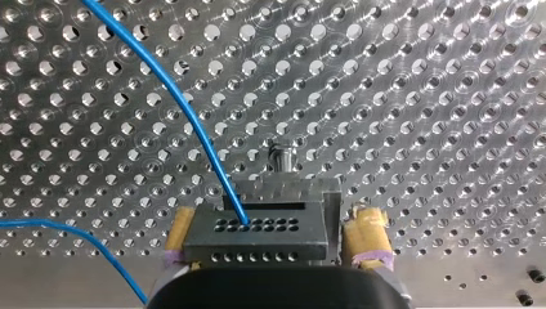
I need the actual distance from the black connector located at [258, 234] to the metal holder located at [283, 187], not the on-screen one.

~2.5 cm

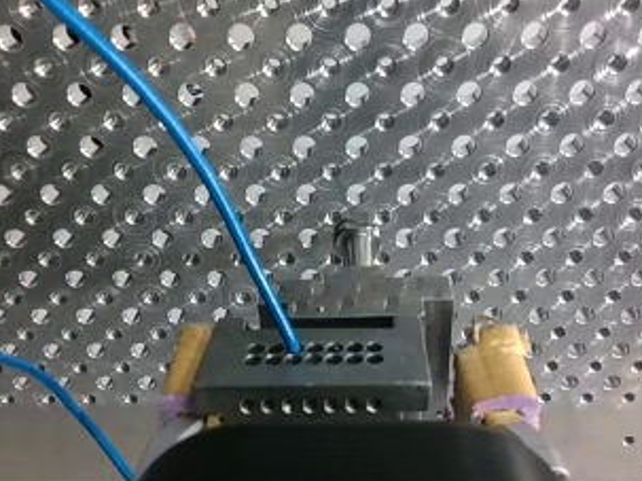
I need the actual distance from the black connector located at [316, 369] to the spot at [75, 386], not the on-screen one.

~23.1 cm

